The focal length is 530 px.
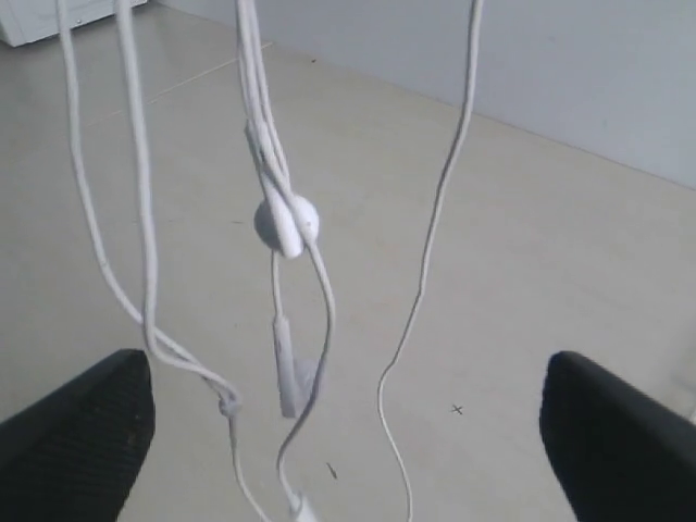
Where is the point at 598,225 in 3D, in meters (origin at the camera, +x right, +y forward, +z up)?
(0.267, 0.571, 0.015)

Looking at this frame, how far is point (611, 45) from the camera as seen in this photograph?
0.576m

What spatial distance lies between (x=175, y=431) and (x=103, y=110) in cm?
61.1

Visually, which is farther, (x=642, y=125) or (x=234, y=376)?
(x=642, y=125)

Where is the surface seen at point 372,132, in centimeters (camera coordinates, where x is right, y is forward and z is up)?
(3.7, 75.3, 15.1)

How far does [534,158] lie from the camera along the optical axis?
0.670 meters

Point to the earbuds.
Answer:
[285,223]

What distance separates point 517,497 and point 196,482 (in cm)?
23.2

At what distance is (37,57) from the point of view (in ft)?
3.422

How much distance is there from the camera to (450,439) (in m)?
0.409

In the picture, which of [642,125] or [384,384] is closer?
[384,384]

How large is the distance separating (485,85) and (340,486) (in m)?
0.542

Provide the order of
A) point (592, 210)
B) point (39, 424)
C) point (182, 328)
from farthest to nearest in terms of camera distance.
point (592, 210)
point (182, 328)
point (39, 424)

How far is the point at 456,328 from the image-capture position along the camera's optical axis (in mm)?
486

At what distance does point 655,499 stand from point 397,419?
1.177 ft

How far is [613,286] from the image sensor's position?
0.507 m

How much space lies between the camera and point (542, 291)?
509 mm

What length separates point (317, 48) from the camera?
937 millimetres
